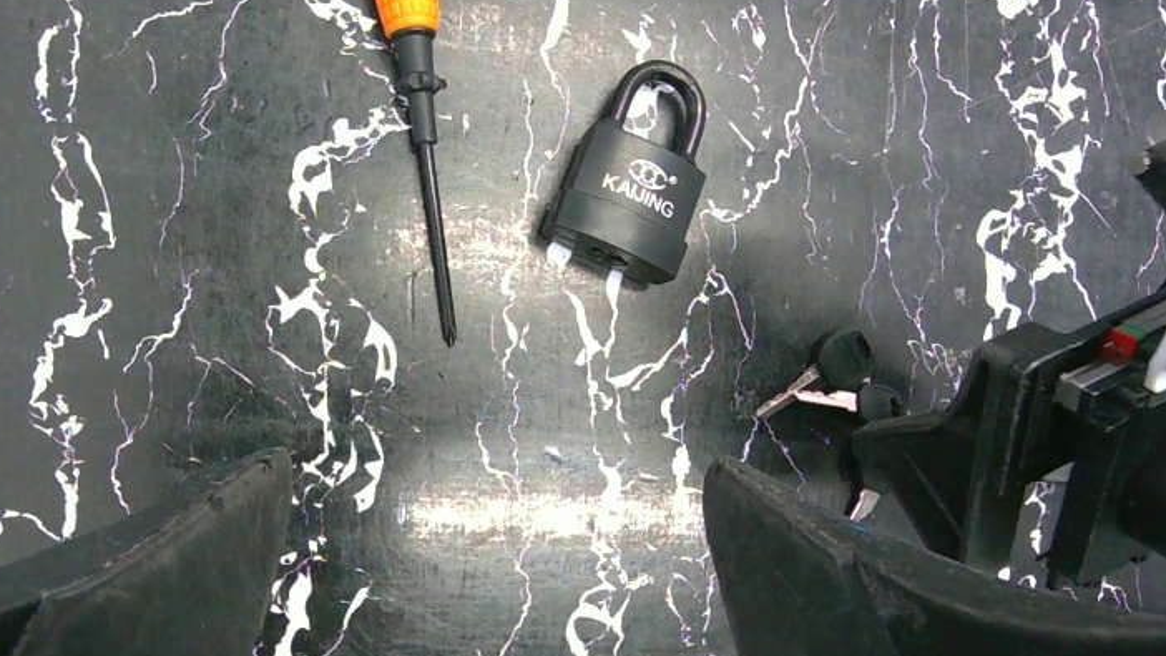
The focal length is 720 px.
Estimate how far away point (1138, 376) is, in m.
0.19
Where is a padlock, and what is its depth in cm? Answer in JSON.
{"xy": [618, 216], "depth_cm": 28.0}
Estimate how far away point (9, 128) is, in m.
0.27
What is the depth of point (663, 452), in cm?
31.8
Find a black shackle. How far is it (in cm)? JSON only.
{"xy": [661, 72], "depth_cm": 29.9}
